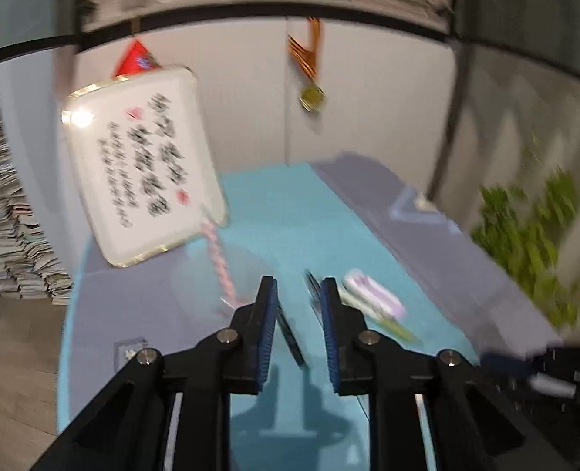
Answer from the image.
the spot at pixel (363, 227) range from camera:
38.2 centimetres
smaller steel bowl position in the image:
Can't see any smaller steel bowl
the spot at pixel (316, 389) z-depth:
20.9 centimetres
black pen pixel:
(291, 336)
